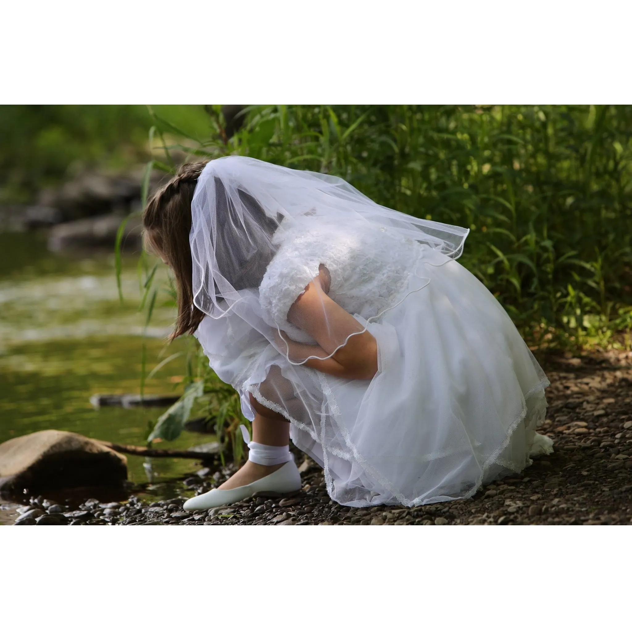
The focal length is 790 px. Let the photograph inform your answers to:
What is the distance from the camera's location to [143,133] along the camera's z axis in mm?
17344

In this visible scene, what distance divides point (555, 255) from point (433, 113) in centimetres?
80

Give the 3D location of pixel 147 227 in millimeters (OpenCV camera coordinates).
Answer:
(-469, -246, 2193)

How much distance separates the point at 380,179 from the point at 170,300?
97 centimetres

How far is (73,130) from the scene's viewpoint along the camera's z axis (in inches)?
693

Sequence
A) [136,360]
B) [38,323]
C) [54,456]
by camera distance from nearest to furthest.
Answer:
[54,456]
[136,360]
[38,323]

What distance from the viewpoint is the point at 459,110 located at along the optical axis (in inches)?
131

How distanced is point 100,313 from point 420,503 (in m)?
4.16

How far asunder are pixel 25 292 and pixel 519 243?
4593 millimetres

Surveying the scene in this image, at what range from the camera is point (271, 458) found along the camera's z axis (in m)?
2.27

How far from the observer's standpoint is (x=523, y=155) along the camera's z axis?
3625mm

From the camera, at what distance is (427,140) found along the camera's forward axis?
326cm

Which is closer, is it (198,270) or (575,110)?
(198,270)

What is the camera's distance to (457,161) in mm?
3334

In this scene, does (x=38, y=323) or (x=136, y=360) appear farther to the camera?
(x=38, y=323)

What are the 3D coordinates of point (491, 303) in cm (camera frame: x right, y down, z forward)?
(47, -3, 213)

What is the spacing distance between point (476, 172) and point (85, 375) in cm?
224

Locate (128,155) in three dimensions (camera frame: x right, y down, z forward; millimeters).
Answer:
(-3903, -3325, 16406)

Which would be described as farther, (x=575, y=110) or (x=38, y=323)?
(x=38, y=323)

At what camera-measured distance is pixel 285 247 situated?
2.05 meters

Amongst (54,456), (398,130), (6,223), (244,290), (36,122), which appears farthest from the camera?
(36,122)

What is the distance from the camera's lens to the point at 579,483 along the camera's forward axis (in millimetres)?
2006

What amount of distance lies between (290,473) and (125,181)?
1139 centimetres
